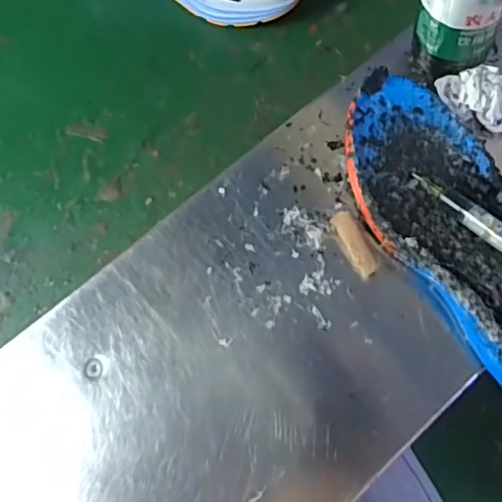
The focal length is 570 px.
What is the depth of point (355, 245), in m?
0.410
